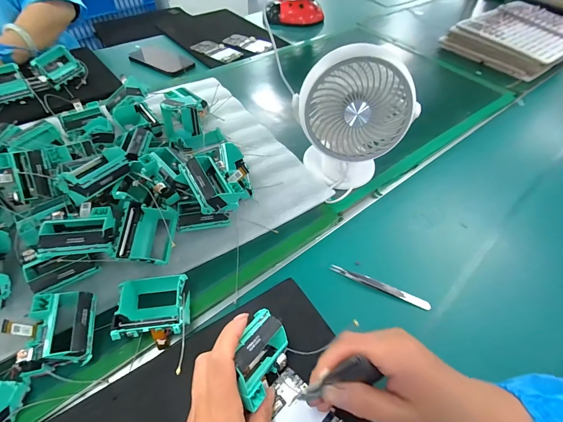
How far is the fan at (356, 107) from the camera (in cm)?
43.1
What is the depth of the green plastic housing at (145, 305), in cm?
33.5
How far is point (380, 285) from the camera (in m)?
0.394
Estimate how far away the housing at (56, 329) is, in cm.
31.6
